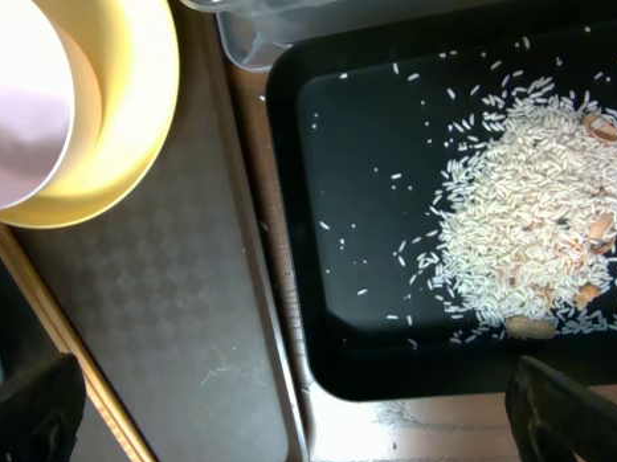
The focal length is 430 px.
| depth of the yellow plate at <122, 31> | 0.249 m. |
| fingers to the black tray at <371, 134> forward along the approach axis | 0.176 m. |
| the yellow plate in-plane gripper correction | Left 0.099 m and up 0.077 m. |
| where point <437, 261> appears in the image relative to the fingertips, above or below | Above. |
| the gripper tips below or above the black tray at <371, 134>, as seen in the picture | Below. |
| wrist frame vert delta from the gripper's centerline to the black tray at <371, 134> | Up 0.022 m. |
